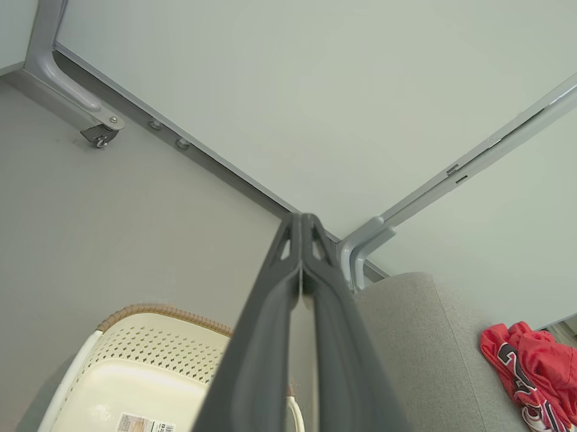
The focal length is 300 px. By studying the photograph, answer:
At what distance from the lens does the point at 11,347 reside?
0.39 meters

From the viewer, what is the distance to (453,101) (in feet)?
2.21

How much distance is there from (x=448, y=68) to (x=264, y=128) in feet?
1.45

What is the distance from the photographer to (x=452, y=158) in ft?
2.53

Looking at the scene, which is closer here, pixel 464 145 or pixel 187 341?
pixel 187 341

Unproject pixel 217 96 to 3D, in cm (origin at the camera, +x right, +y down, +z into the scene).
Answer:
(-17.0, -28.8, 70.3)

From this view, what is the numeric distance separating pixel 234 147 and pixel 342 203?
1.161ft

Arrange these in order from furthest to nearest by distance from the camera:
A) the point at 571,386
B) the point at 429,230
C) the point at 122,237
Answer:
the point at 429,230 > the point at 122,237 > the point at 571,386

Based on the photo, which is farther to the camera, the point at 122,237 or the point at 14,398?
the point at 122,237

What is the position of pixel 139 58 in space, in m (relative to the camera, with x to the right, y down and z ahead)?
(-0.339, -0.359, 0.654)

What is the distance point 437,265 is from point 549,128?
1.759ft

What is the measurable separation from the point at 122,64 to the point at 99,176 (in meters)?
0.27

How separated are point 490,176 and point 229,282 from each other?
0.75 metres

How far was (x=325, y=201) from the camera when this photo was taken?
889 mm

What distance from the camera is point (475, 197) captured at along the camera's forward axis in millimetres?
851

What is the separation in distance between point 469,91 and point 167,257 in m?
0.77

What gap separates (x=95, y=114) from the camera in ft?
2.02

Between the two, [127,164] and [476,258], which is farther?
[476,258]

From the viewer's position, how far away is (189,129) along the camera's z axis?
2.504ft

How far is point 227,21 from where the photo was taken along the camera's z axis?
0.60 metres

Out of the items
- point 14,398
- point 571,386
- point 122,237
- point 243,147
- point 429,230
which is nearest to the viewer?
point 14,398

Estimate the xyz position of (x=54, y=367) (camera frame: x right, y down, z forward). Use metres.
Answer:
(-0.329, 0.214, 0.409)

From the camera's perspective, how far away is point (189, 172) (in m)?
0.81
